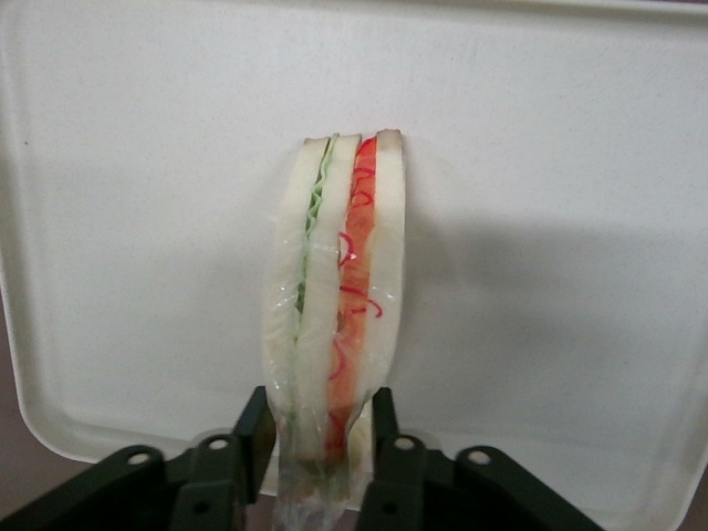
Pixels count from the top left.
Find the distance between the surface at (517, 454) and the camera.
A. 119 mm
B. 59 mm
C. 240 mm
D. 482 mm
C

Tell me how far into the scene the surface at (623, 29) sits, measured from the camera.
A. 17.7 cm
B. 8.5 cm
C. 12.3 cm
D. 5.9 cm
A

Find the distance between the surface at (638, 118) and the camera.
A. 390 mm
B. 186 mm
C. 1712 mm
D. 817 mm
B

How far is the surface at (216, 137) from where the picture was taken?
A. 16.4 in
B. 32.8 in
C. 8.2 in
C

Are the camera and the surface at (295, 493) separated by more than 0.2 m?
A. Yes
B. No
B

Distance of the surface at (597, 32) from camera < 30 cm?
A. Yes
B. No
A

